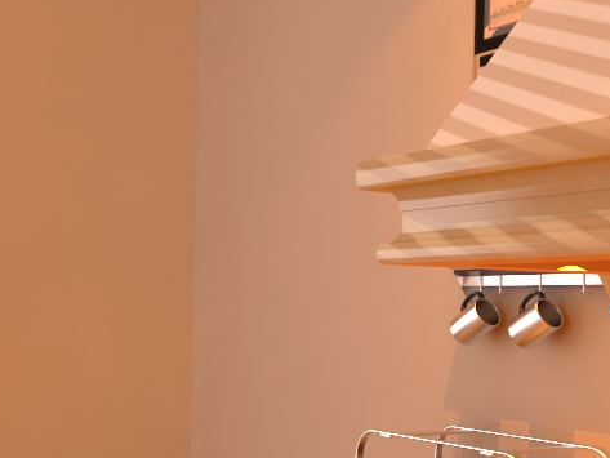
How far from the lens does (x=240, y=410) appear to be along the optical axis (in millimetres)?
3229

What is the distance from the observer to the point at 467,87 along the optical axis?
2421mm

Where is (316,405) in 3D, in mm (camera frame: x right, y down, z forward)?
(29, 447, 2873)

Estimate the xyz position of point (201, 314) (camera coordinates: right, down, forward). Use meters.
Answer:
(-0.31, 0.26, 3.48)

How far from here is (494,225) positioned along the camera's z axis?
1298 mm

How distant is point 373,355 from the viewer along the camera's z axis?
8.75 feet

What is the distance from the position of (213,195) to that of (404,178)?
6.90 feet

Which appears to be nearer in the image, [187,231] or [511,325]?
[511,325]

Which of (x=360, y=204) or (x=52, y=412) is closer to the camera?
(x=360, y=204)

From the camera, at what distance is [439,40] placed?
252 cm

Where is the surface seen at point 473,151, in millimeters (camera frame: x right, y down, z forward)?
(187, -85, 1269)

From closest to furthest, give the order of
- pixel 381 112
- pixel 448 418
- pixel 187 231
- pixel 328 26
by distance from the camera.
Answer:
pixel 448 418 → pixel 381 112 → pixel 328 26 → pixel 187 231

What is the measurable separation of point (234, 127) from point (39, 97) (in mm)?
557

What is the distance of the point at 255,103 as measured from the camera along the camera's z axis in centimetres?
324

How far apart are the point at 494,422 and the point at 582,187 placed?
1189 millimetres

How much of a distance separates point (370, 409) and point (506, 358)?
0.50 meters

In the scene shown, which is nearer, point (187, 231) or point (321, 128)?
point (321, 128)

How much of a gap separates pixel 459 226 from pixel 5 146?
218 centimetres

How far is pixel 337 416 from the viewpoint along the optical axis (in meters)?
2.79

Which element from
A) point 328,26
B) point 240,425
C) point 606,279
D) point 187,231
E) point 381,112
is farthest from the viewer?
point 187,231

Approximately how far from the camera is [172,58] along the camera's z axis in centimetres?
354

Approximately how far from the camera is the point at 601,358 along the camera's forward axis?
2.03 metres

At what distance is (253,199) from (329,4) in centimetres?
60
